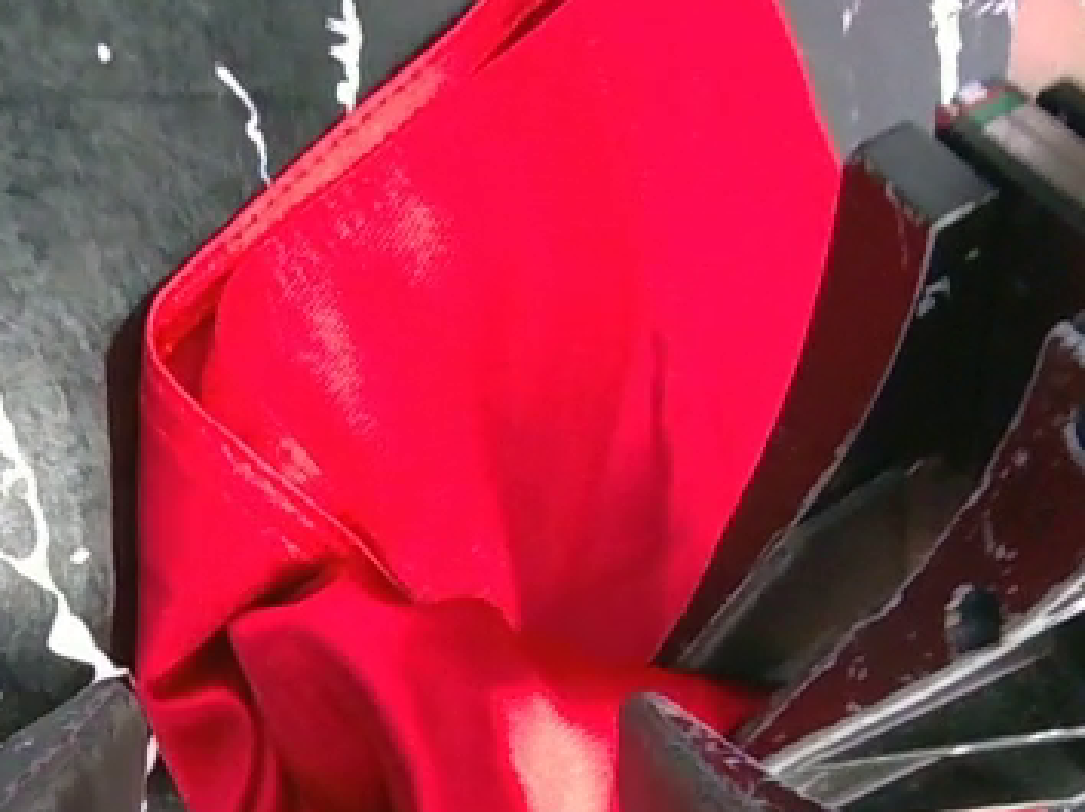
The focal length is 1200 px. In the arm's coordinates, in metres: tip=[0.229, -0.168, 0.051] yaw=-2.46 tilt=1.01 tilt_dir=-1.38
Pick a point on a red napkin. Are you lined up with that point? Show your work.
Red napkin: at (464, 390)
Where the gripper would land if it went straight down: (305, 705)
Offset right in the picture ≈ 0.045 m
Offset up in the picture ≈ 0.049 m
Picture right, in the arm's axes = (cos(yaw), sin(yaw)) = (cos(-2.46), sin(-2.46)) = (-0.777, -0.630)
Picture up, in the arm's axes = (-sin(yaw), cos(yaw)) = (0.630, -0.777)
Move = offset right * picture right + offset up * picture up = 0.045 * (-0.777, -0.630) + 0.049 * (0.630, -0.777) = (-0.004, -0.066) m
Target = tip + move = (0.229, -0.168) + (-0.004, -0.066) = (0.225, -0.234) m
Distance to move = sqrt((-0.004)^2 + (-0.066)^2) = 0.066 m
Lined up (within 0.02 m)? 0.066 >= 0.02, so no
